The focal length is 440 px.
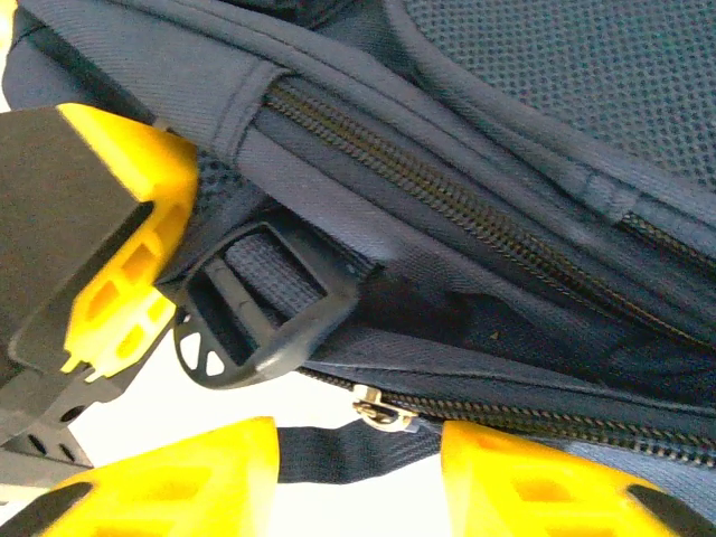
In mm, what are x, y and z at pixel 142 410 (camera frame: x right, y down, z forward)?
(-117, 75, 238)

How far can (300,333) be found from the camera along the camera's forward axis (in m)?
0.092

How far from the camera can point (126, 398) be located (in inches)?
9.60

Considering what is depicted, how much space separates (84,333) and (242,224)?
0.041 m

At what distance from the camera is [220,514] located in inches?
2.39

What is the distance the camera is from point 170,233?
0.343 feet

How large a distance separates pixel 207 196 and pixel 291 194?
0.026m

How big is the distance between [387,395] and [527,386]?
0.096 ft

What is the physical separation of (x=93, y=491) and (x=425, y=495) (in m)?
0.149

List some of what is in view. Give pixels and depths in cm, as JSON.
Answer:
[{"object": "metal slider", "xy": [380, 407], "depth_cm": 9.8}, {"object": "black buckle", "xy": [263, 313], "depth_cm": 9.6}]

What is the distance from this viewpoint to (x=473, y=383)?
0.090 m

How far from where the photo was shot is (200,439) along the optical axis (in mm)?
79

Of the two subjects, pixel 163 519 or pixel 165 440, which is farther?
pixel 165 440

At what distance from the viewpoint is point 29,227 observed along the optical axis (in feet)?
0.279

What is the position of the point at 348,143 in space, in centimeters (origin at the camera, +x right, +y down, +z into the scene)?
(-0.2, -2.7, 9.2)

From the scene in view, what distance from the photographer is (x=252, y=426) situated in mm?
84

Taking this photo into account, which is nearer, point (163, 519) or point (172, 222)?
point (163, 519)

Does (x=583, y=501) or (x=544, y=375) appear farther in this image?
(x=544, y=375)
